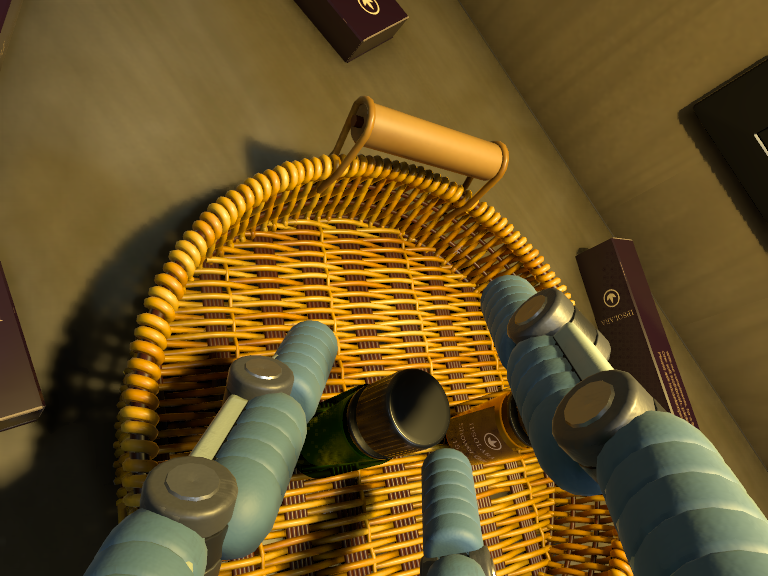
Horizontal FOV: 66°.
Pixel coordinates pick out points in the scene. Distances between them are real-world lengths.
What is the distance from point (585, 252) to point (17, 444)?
29.4 centimetres

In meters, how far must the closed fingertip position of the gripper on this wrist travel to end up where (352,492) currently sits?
0.066

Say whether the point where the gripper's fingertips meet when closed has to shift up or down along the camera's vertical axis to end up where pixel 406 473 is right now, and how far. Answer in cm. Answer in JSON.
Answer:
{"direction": "down", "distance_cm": 4.1}

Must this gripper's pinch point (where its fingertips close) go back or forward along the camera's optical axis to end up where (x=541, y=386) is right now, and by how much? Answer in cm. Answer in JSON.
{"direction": "back", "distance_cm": 6.1}

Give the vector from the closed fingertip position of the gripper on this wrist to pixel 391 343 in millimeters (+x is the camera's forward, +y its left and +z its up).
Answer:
(81, 7, 7)

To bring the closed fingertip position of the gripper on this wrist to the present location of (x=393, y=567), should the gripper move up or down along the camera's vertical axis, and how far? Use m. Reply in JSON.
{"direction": "down", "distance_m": 0.070}

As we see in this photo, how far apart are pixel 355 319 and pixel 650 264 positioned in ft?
0.766

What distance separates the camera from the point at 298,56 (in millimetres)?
282

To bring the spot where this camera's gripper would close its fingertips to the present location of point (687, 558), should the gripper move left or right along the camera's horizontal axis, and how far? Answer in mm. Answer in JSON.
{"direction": "right", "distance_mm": 20}

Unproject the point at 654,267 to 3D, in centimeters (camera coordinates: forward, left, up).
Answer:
(37.8, -17.4, 1.3)

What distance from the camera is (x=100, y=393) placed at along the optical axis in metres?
0.180

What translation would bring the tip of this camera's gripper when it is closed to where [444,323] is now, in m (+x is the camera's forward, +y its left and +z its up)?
(0.102, -0.017, 0.014)

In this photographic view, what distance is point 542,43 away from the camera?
363mm

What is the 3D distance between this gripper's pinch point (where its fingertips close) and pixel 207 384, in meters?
0.077

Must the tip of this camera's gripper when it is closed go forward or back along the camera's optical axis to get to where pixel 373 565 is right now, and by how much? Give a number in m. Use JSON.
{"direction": "forward", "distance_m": 0.039}

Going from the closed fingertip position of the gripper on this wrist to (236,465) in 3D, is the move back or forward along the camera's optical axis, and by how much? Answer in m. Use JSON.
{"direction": "back", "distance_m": 0.060}

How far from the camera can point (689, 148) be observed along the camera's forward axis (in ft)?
1.102

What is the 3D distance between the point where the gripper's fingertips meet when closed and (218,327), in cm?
8.1

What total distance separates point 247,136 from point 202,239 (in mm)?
92

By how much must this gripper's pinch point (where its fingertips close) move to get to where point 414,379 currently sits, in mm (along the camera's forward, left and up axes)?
(-1, 2, 4)
